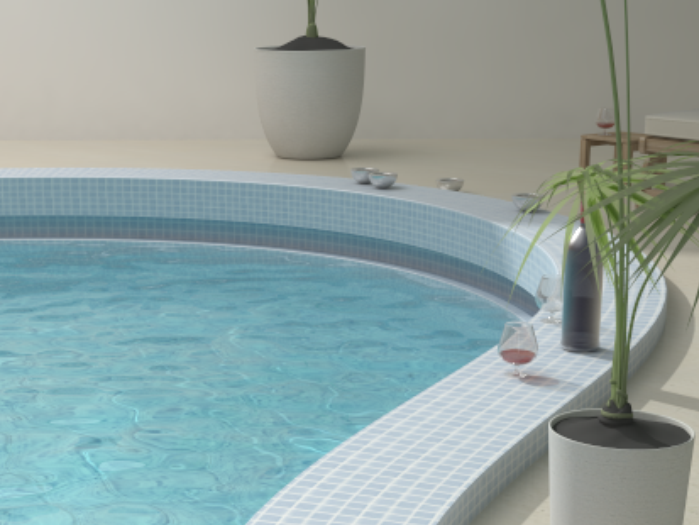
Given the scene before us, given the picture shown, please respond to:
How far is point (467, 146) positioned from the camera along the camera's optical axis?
9.65m

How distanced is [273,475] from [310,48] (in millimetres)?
5047

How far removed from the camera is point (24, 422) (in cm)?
462

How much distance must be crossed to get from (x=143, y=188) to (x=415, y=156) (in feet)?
6.80

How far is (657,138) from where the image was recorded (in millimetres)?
7140

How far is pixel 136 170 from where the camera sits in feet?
26.1

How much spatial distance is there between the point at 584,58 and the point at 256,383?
5463 millimetres

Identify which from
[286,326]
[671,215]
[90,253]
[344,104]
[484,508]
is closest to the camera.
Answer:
[671,215]

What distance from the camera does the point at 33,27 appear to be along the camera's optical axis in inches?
391

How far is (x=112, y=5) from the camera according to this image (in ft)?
32.5

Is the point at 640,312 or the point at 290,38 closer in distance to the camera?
the point at 640,312

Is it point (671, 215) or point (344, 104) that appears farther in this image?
point (344, 104)

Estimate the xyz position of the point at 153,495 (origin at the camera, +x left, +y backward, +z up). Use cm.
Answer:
(53, -399, -63)

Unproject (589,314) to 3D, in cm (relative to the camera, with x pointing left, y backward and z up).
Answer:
(-65, -419, -14)

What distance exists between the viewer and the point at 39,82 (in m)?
10.00

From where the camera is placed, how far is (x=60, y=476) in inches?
162

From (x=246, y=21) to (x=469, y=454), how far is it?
6.96 m

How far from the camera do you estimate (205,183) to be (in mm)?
7603

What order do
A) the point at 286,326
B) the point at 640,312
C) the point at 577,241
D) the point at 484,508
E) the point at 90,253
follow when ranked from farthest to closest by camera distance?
the point at 90,253, the point at 286,326, the point at 640,312, the point at 577,241, the point at 484,508

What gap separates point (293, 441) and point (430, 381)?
32.1 inches

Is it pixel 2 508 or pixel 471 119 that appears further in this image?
pixel 471 119

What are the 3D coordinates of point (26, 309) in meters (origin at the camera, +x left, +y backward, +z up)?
(1.35, -6.18, -0.19)

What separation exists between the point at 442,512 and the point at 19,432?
6.40 ft
